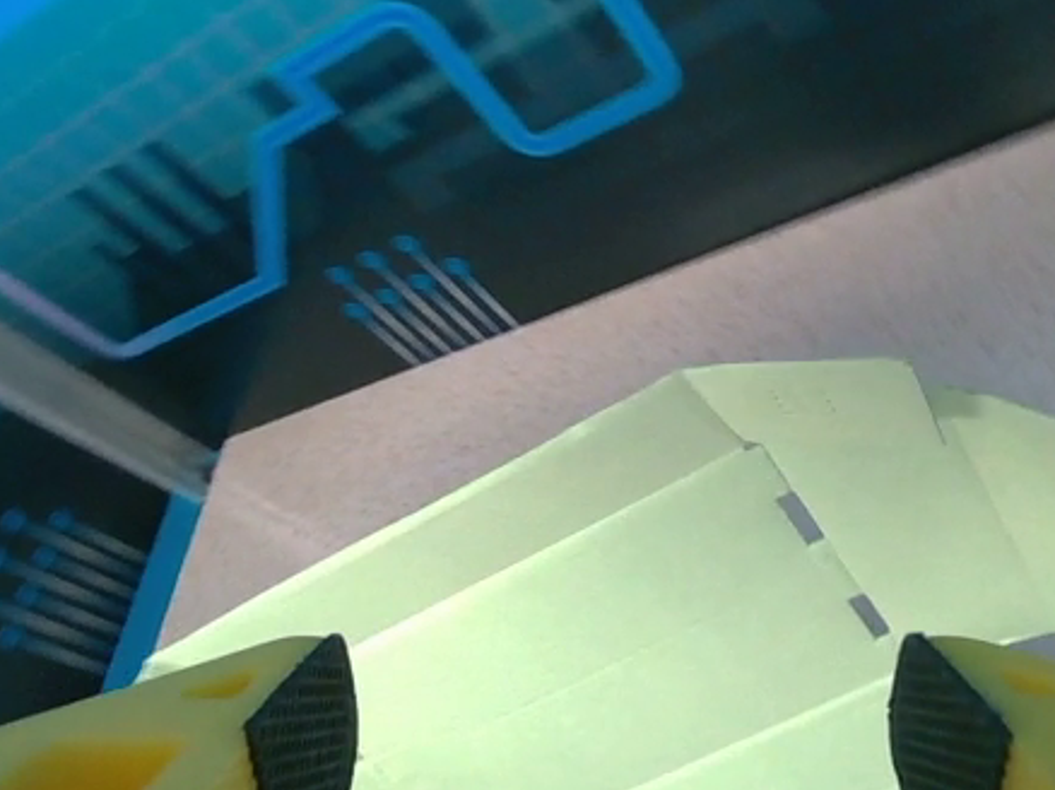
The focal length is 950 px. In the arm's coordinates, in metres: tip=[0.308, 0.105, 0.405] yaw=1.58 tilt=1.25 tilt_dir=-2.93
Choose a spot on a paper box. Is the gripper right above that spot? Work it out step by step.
Paper box: pixel (665, 588)
Spot straight below the gripper: below the image
Offset right in the image ≈ -0.054 m
Offset up in the image ≈ 0.073 m
Image right, in the arm's axes = (cos(yaw), sin(yaw)) = (cos(1.58), sin(1.58)) = (-0.009, 1.000)
Image up, in the arm's axes = (-sin(yaw), cos(yaw)) = (-1.000, -0.009)
Move = offset right × image right + offset up × image up = -0.054 × (-0.009, 1.000) + 0.073 × (-1.000, -0.009) = (-0.073, -0.055) m
Target = tip + move = (0.308, 0.105) + (-0.073, -0.055) = (0.235, 0.050) m
Distance to move = √((-0.073)² + (-0.055)²) = 0.091 m
Lined up (within 0.02 m)? 0.091 ≥ 0.02, so no
